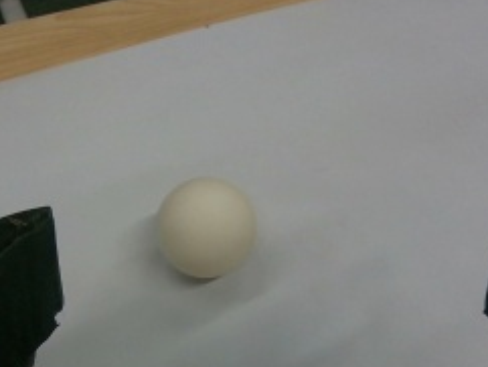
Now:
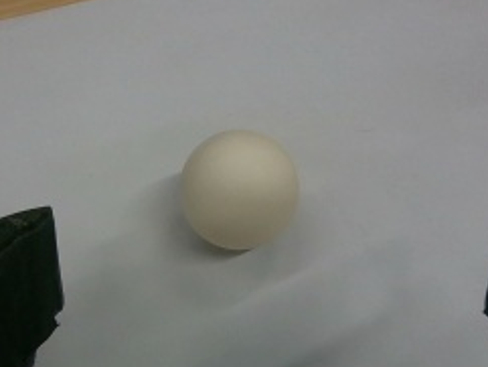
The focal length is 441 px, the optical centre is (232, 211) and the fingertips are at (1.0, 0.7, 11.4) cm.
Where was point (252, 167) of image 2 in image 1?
[214, 208]
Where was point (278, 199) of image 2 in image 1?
[239, 233]
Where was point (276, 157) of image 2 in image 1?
[234, 198]
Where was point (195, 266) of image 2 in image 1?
[172, 293]
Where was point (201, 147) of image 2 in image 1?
[172, 192]
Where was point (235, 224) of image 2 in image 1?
[203, 255]
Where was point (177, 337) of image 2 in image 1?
[156, 354]
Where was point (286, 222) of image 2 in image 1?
[248, 252]
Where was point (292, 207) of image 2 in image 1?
[252, 240]
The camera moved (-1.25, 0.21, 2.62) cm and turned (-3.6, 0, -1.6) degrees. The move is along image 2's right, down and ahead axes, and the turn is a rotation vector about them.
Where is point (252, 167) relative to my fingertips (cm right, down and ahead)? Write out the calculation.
Match in image 1: (214, 208)
Lens distortion: small
Without the rotation = (214, 208) rotated by (3.6, 0, 1.6) degrees = (214, 180)
Disparity in x = 214 − 252 = -38 px
Pixels from centre = 214 − 232 = -18 px
Depth = (focal length × move right − pixels from centre × move ahead) / disparity = (441 × (-1.25) − (-18) × 2.62) / (-38) = (-551.25 − (-47.16)) / (-38) = -504.09 / (-38) = 13.3 cm
Right of the camera = (x − centre x) × depth / focal length = (252 − 232) × 13.3 / 441 = 0.6 cm
Down from the camera = (y − centre y) × depth / focal length = (167 − 211) × 13.3 / 441 = -1.3 cm
Offset = (right, down, depth) − fingertips = (0.6, -1.3, 13.3) − (1.0, 0.7, 11.4) = (-0.4, -2.0, 1.9) cm
Between the fingers? no
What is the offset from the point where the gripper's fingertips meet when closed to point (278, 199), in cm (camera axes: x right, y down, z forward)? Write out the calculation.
Match in image 1: (239, 233)
Lens distortion: small
Without the rotation = (239, 233) rotated by (3.6, 0, 1.6) degrees = (239, 205)
Disparity in x = 239 − 278 = -39 px
Pixels from centre = 239 − 232 = 7 px
Depth = (focal length × move right − pixels from centre × move ahead) / disparity = (441 × (-1.25) − 7 × 2.62) / (-39) = (-551.25 − 18.34) / (-39) = -569.59 / (-39) = 14.6 cm
Right of the camera = (x − centre x) × depth / focal length = (278 − 232) × 14.6 / 441 = 1.5 cm
Down from the camera = (y − centre y) × depth / focal length = (199 − 211) × 14.6 / 441 = -0.4 cm
Offset = (right, down, depth) − fingertips = (1.5, -0.4, 14.6) − (1.0, 0.7, 11.4) = (0.5, -1.1, 3.2) cm
Between the fingers? no
